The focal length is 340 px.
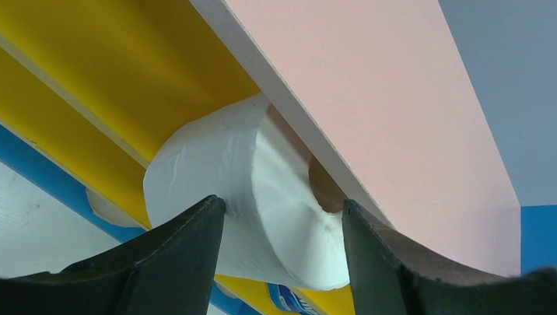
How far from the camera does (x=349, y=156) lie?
5.46 inches

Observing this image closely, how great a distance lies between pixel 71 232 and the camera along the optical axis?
41.7cm

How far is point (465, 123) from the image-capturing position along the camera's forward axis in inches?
10.44

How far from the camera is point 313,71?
0.424 feet

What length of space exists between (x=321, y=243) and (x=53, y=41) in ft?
0.58

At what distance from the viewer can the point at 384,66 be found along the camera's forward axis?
17.3 centimetres

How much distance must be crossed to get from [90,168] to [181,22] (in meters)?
0.16

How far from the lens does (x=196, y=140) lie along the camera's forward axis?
0.18 metres

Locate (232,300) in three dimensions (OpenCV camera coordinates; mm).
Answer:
(-74, 232, 542)

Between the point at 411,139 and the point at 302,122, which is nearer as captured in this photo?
the point at 302,122

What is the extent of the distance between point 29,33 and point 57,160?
147 mm

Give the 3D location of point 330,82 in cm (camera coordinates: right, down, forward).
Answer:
(2.1, -3.1, 13.7)

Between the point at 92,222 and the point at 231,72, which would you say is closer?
the point at 231,72

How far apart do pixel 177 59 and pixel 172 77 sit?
0.01m

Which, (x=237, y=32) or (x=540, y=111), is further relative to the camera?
(x=540, y=111)

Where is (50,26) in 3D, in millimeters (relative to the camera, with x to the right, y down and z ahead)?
(-123, -71, 187)

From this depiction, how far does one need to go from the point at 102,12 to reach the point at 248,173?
14.8 cm

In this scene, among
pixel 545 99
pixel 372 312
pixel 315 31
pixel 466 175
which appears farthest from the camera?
pixel 545 99

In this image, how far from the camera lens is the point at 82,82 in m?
0.19

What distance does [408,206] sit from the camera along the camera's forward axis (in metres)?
0.17

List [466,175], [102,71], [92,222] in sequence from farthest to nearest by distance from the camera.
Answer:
[92,222] → [466,175] → [102,71]

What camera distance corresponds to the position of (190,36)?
0.817ft

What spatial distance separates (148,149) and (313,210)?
11.5cm
